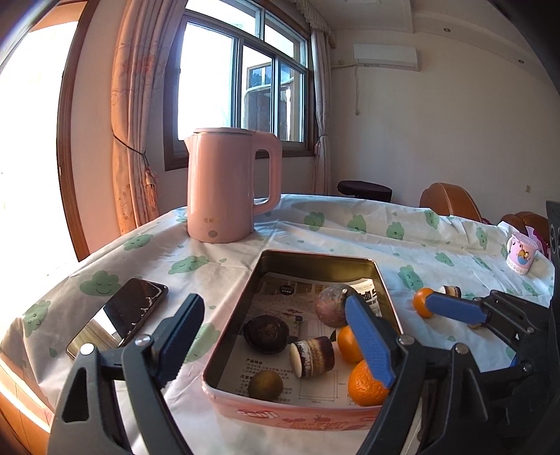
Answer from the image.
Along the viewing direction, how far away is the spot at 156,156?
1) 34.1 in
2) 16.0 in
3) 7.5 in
1) 34.1 in
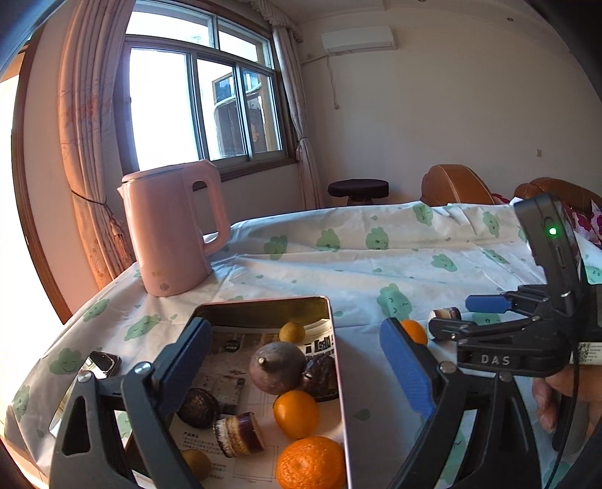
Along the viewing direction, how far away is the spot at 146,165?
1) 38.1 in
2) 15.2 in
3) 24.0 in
1) 38.1 in
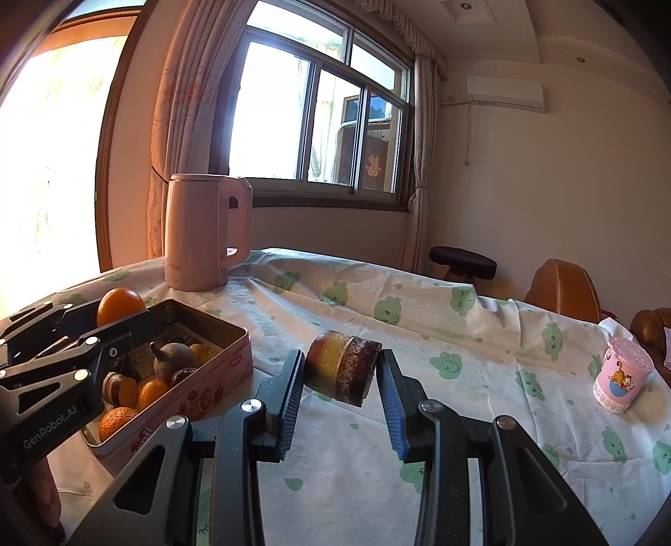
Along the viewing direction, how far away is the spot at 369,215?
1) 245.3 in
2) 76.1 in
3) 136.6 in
2) 76.1 in
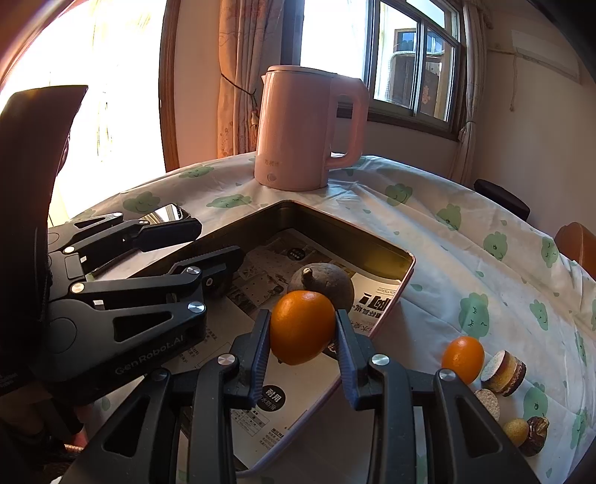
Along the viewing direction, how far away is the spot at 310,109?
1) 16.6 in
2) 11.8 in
2) 11.8 in
